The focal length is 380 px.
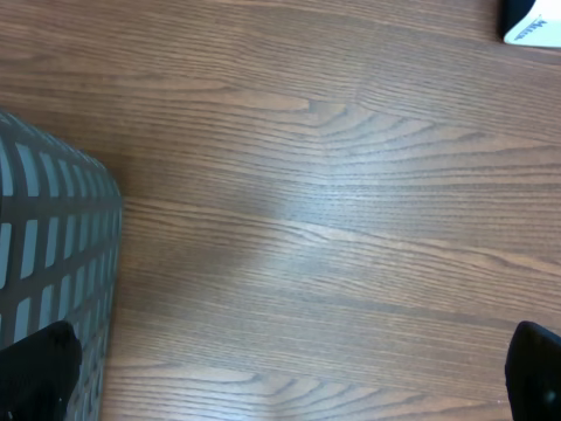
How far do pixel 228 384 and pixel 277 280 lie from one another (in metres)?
0.120

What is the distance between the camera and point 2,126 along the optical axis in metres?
0.155

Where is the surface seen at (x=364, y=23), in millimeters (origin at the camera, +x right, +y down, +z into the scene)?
(84, -187, 382)

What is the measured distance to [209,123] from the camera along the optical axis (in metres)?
0.375

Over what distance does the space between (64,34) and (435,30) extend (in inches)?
14.48

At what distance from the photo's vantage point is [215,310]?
1.265ft

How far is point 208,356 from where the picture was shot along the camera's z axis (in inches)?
15.25

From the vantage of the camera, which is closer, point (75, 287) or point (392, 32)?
point (75, 287)

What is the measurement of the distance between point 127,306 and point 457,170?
1.199 feet

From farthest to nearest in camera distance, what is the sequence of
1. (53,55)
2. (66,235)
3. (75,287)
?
(53,55)
(75,287)
(66,235)

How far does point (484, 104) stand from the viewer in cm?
39.6

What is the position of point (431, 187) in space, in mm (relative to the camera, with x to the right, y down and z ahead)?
(156, -24, 396)

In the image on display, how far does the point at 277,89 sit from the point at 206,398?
324 millimetres

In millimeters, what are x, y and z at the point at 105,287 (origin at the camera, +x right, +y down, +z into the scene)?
(-150, 66, 321)

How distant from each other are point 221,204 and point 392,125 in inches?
7.50

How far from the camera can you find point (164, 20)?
1.205 ft

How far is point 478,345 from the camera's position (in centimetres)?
40.9

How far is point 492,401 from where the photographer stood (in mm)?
414

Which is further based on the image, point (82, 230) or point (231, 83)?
point (231, 83)

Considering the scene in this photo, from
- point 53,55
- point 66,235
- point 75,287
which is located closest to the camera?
point 66,235

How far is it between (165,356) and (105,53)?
1.008ft

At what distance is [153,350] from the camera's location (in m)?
0.383

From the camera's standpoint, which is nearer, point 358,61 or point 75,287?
point 75,287
